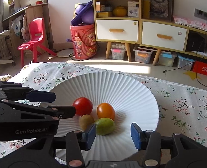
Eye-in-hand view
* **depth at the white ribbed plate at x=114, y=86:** 272 mm.
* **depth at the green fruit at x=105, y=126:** 184 mm.
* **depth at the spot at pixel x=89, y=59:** 1249 mm.
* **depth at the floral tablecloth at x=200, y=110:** 232 mm.
